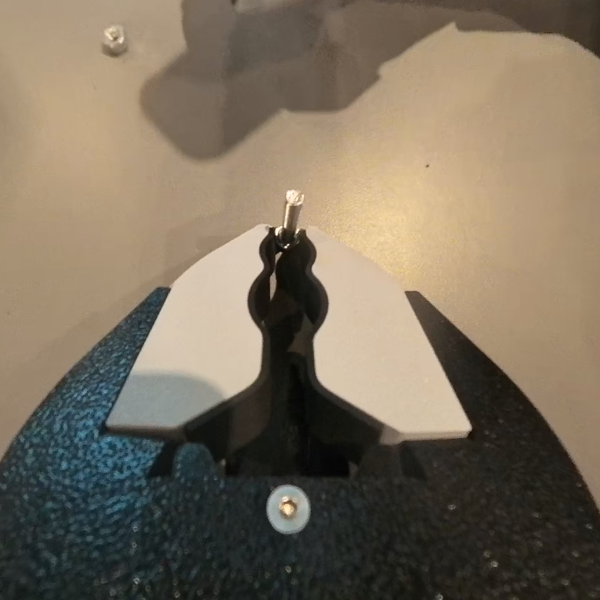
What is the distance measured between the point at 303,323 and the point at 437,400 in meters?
0.076

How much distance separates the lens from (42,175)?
0.452 feet

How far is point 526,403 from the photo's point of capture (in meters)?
0.073

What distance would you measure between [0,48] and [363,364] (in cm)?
19.8

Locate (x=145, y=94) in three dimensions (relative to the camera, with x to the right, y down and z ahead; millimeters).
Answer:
(-67, -90, 144)

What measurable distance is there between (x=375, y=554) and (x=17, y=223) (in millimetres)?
160

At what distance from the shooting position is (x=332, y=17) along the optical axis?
0.155 m

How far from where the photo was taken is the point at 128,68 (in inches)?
5.69

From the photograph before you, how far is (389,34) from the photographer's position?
15.7 centimetres

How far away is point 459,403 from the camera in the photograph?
0.237 feet

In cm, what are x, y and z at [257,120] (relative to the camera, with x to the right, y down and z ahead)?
(-1.9, -7.9, 14.8)

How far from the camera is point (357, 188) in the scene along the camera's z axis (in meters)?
0.150

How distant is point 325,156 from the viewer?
0.150 metres

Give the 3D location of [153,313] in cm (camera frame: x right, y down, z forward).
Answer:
(-3.5, 0.2, 8.7)

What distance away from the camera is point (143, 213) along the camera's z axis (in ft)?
0.462
